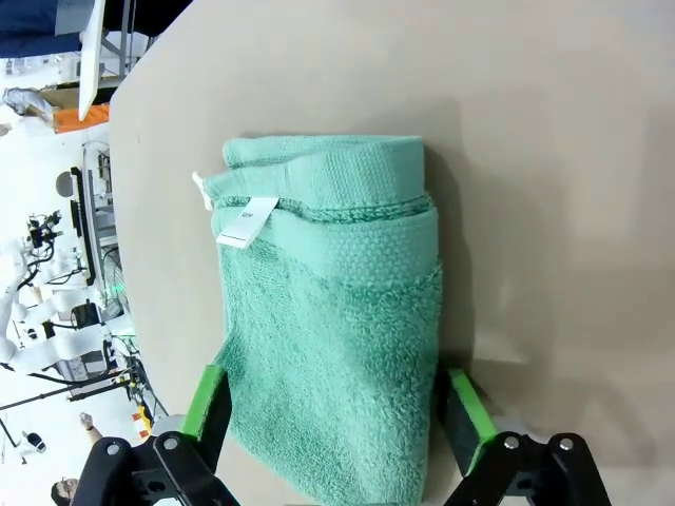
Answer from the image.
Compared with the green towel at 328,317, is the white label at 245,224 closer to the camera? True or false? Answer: false
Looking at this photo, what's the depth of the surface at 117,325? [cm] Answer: 144.9
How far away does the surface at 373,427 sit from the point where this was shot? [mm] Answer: 124
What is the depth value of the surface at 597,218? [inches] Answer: 3.6
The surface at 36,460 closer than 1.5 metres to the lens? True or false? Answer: false
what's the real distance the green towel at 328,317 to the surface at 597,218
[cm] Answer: 9.3
